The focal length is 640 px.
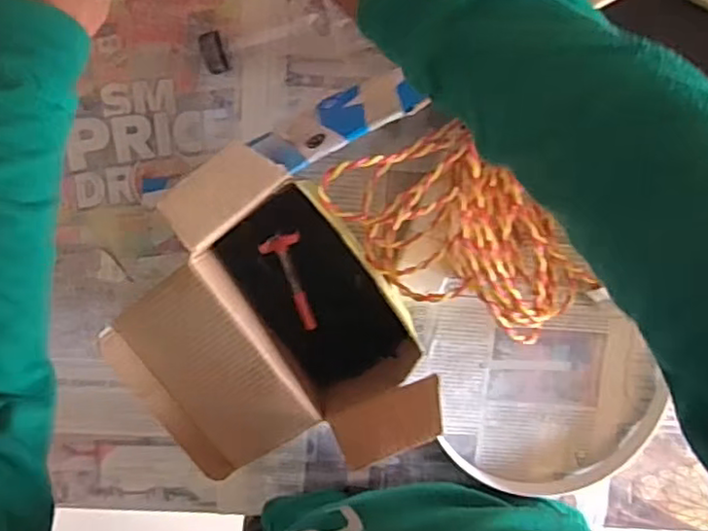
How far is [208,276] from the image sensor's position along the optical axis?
1.423 ft

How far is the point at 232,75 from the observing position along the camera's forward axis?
1.642 feet

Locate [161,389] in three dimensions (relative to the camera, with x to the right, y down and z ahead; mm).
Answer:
(-138, 89, 459)

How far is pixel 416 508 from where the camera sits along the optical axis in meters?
0.410

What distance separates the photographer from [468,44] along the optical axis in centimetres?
26.1

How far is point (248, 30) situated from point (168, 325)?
0.764 ft

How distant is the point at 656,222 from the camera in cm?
22.3

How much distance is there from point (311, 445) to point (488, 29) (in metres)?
0.393

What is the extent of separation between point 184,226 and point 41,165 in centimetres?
9.4

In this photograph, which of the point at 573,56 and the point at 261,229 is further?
the point at 261,229

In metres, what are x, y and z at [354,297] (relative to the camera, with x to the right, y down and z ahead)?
(0.000, 0.024, 0.493)

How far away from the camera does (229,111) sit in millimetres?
507

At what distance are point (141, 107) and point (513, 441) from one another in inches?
16.20

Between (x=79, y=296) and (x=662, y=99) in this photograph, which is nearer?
(x=662, y=99)

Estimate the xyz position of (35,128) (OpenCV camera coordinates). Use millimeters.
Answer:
(-177, -76, 356)

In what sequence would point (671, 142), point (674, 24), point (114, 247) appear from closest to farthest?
1. point (671, 142)
2. point (674, 24)
3. point (114, 247)

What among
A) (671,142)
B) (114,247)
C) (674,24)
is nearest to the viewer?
(671,142)

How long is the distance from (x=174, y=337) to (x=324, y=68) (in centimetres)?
23.4

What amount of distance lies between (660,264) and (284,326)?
12.29 inches

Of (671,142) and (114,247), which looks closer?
(671,142)

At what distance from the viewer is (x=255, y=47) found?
1.629 feet

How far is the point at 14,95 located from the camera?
346 mm

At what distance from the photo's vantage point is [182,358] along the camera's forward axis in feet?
1.479
